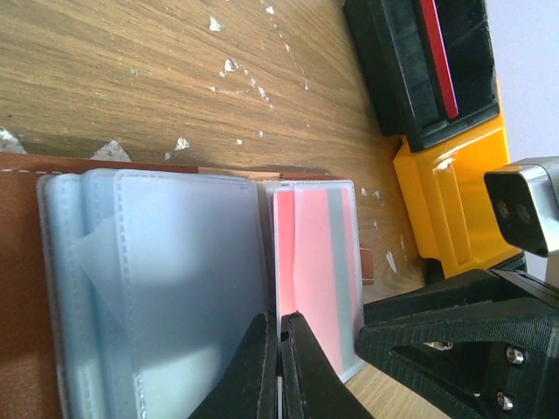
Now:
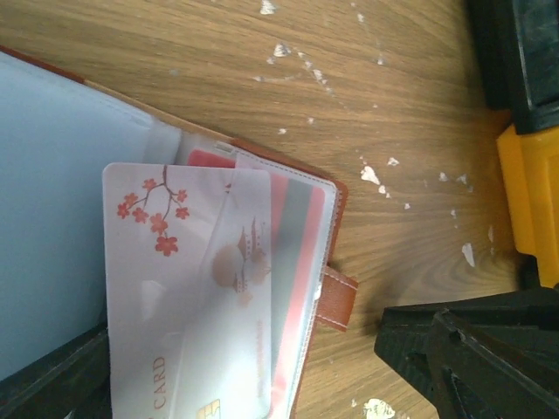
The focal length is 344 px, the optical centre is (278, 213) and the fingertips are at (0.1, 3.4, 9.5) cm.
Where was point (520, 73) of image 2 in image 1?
[407, 103]
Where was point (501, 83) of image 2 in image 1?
[393, 112]
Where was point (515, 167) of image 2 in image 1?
[411, 182]
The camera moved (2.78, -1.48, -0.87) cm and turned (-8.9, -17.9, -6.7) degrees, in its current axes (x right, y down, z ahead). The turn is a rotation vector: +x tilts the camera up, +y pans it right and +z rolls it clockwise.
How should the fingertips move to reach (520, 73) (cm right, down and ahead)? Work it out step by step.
Same point in image 1: (407, 103)
Lens distortion: small
Without the rotation = (407, 103) rotated by (8.9, 17.9, 6.7) degrees = (588, 37)
Disparity in x = 588 − 520 = 68 px
Pixels from centre = 588 − 278 = 310 px
Depth = (focal length × move right − pixels from centre × move ahead) ÷ disparity = (344 × 2.78 − 310 × (-0.87)) ÷ 68 = (956.32 − (-269.7)) ÷ 68 = 1226.02 ÷ 68 = 18.0 cm
Right of the camera ≈ 12.8 cm
Down from the camera ≈ -7.5 cm
From the fingertips = (right, down, depth) − fingertips = (12.8, -7.5, 18.0) − (0.1, 3.4, 9.5) = (12.7, -10.9, 8.5) cm
Between the fingers? no
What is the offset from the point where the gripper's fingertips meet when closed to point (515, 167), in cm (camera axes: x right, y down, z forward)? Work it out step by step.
Same point in image 1: (411, 182)
Lens distortion: small
Without the rotation = (411, 182) rotated by (8.9, 17.9, 6.7) degrees = (570, 141)
Disparity in x = 570 − 515 = 55 px
Pixels from centre = 570 − 278 = 292 px
Depth = (focal length × move right − pixels from centre × move ahead) ÷ disparity = (344 × 2.78 − 292 × (-0.87)) ÷ 55 = (956.32 − (-254.04)) ÷ 55 = 1210.36 ÷ 55 = 22.0 cm
Right of the camera ≈ 15.4 cm
Down from the camera ≈ -3.0 cm
From the fingertips = (right, down, depth) − fingertips = (15.4, -3.0, 22.0) − (0.1, 3.4, 9.5) = (15.3, -6.4, 12.5) cm
Between the fingers? no
